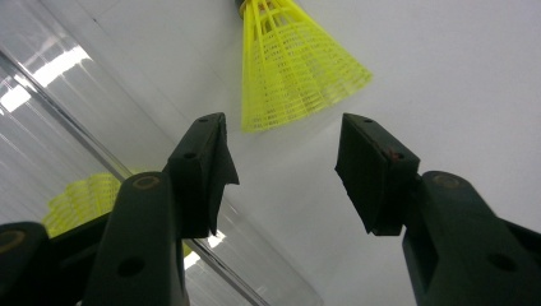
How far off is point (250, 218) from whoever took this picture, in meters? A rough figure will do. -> 0.17 meters
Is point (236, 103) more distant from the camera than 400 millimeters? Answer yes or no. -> no
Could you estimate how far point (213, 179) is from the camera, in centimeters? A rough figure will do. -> 9 centimeters
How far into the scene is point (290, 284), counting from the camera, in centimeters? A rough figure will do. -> 19 centimeters
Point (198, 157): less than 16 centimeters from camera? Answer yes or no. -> yes
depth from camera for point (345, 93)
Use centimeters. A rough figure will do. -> 16 centimeters
